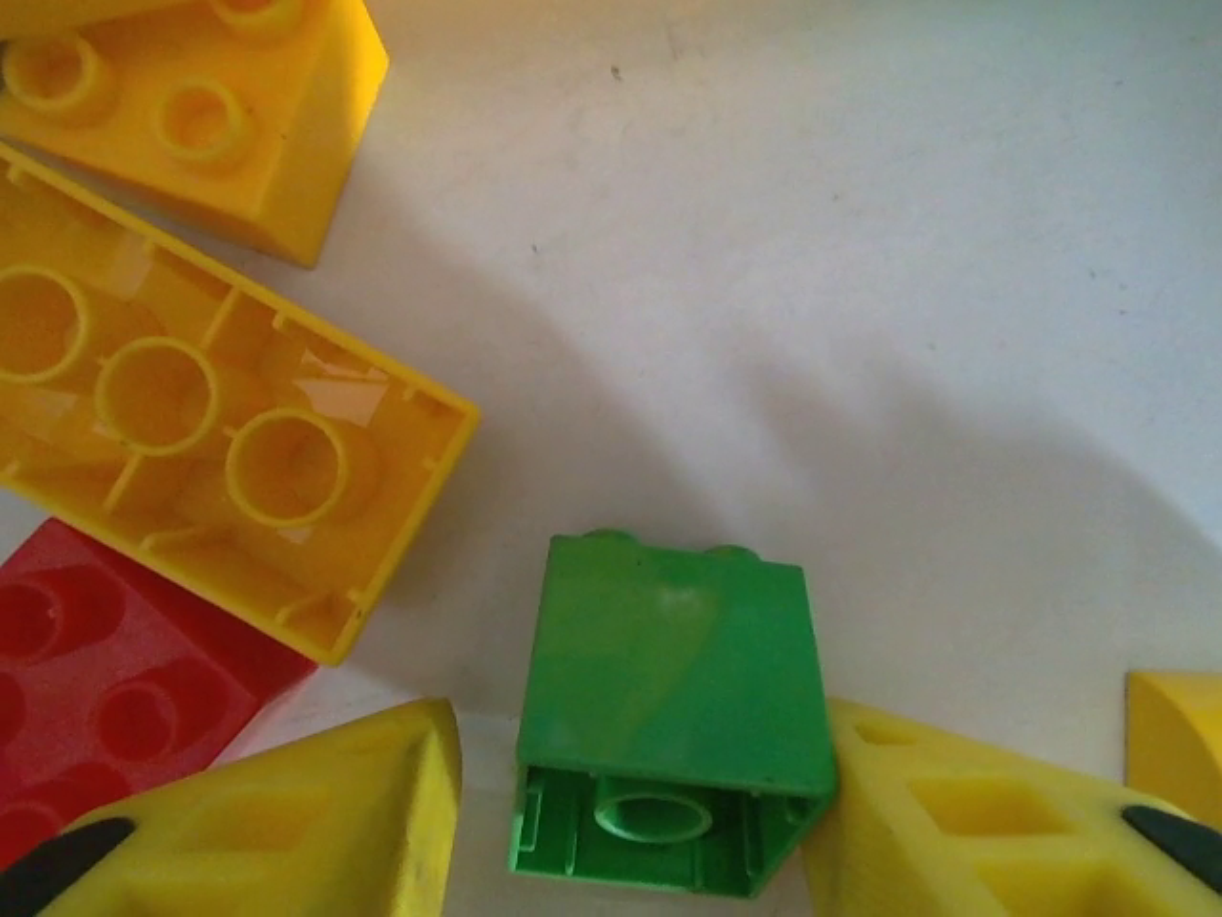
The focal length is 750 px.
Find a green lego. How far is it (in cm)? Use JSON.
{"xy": [676, 763], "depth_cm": 7.5}
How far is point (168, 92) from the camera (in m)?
0.081
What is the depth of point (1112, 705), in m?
0.105
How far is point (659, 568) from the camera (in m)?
0.090
